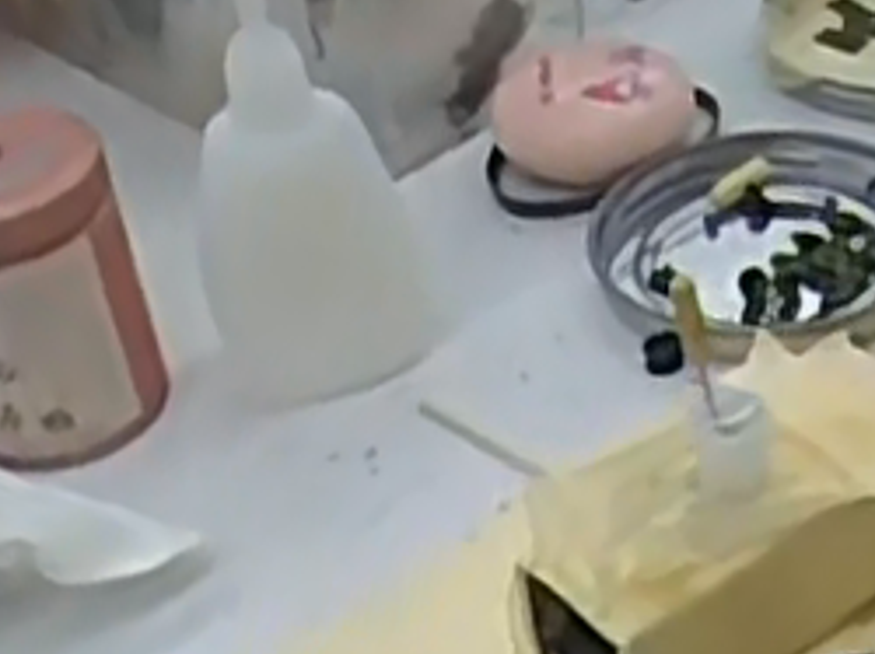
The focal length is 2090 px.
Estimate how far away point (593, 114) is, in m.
0.496
